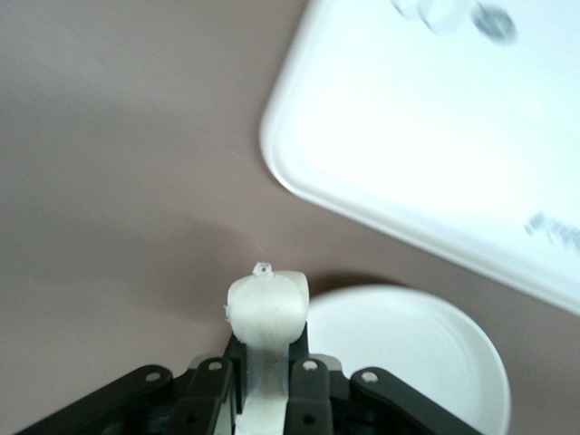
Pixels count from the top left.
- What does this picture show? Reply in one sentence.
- A black gripper with white fingertips is over a plain brownish-grey surface, next to a round white dish and a large white object with rounded corners.
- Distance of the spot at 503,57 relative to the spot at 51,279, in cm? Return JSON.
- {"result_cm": 31}
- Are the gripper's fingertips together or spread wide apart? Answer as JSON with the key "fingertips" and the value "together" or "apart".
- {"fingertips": "together"}
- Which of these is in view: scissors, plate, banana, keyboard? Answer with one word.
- Plate
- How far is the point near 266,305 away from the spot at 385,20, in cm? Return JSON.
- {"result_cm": 17}
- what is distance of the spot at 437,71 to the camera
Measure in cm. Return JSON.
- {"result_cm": 21}
